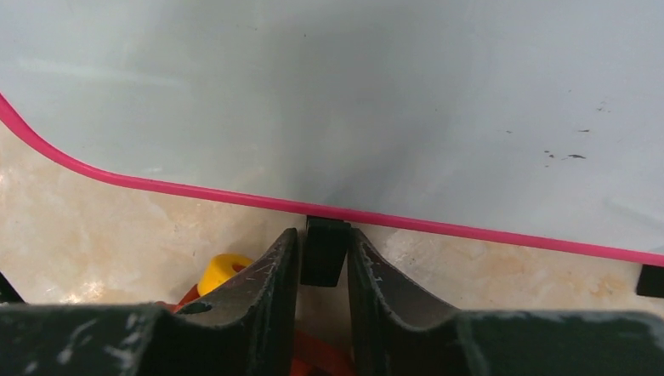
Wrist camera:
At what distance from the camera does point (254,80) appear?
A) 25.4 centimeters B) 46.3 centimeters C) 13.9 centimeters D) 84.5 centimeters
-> C)
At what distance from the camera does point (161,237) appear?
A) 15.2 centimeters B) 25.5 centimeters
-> A)
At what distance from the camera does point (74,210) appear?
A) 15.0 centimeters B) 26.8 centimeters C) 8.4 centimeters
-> A)
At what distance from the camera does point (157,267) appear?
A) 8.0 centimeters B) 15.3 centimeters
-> B)
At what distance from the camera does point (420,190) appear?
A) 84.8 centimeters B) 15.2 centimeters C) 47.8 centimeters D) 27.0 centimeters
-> B)
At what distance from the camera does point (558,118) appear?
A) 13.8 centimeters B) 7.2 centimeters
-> A)
